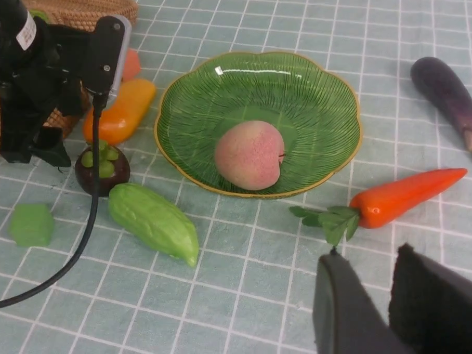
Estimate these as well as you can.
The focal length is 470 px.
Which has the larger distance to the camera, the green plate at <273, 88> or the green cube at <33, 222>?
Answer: The green plate is further away.
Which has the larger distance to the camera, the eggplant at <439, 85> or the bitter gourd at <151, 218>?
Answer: The eggplant is further away.
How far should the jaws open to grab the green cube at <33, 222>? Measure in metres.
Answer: Somewhere near 0.048m.
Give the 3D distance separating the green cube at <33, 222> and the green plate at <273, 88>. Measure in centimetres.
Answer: I'd say 35.7cm.
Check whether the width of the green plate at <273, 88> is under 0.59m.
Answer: yes
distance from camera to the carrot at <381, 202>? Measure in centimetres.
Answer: It's about 48.7cm away.
